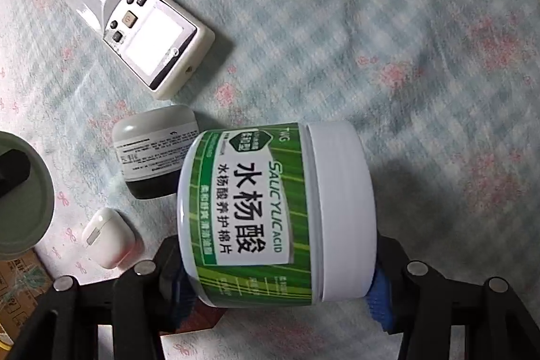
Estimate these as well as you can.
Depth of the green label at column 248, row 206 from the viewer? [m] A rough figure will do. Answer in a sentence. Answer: The green label at column 248, row 206 has a depth from the camera of 0.08 m.
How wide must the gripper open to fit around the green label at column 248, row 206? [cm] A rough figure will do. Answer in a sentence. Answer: The real width of the green label at column 248, row 206 is roughly 3 cm.
